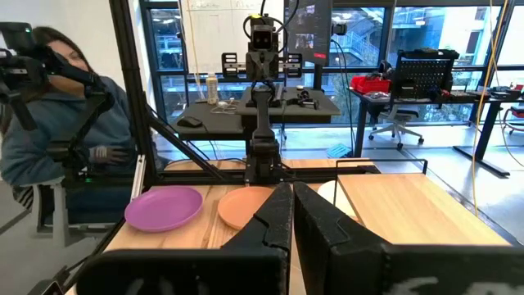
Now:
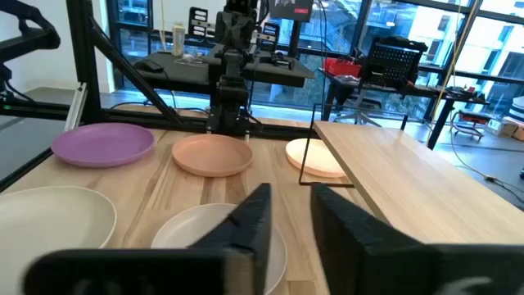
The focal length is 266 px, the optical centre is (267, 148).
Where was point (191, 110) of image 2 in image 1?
[230, 160]
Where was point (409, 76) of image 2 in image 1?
[443, 85]
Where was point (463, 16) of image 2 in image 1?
[498, 8]
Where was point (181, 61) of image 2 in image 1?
[216, 109]
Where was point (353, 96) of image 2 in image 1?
[386, 109]
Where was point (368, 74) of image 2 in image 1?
[398, 90]
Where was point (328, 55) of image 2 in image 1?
[356, 70]
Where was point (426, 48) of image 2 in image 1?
[457, 54]
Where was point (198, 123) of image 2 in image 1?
[237, 176]
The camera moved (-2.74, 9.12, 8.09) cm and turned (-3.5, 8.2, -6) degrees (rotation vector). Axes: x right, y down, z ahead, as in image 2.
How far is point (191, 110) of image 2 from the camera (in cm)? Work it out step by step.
In image 1: (230, 160)
Lens distortion: small
Corrected for the turn = (230, 160) rotated by (3.5, -8.2, 6) degrees = (190, 138)
Disparity in y = 138 - 110 = 28 px
Pixels from centre = 138 - 148 = -10 px
Depth = (focal length * move down - pixels from centre * move ahead) / disparity = (266 * 9.12 - (-10) * 8.09) / 28 = (2425.92 - (-80.9)) / 28 = 2506.82 / 28 = 89.5 cm
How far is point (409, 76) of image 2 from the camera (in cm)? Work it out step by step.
In image 1: (443, 85)
Lens distortion: small
Corrected for the turn = (443, 85) rotated by (3.5, -8.2, 6) degrees = (401, 89)
Disparity in y = 89 - 76 = 13 px
Pixels from centre = 89 - 148 = -59 px
Depth = (focal length * move down - pixels from centre * move ahead) / disparity = (266 * 9.12 - (-59) * 8.09) / 13 = (2425.92 - (-477.31)) / 13 = 2903.23 / 13 = 223.3 cm
